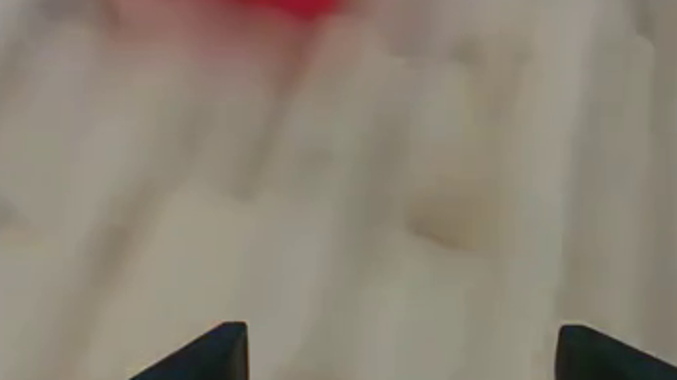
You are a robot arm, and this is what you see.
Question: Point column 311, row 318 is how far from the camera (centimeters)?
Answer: Close to 32 centimeters.

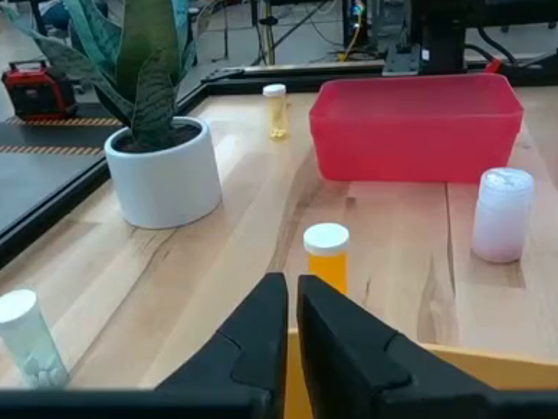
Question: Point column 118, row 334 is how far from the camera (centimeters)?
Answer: Close to 26 centimeters.

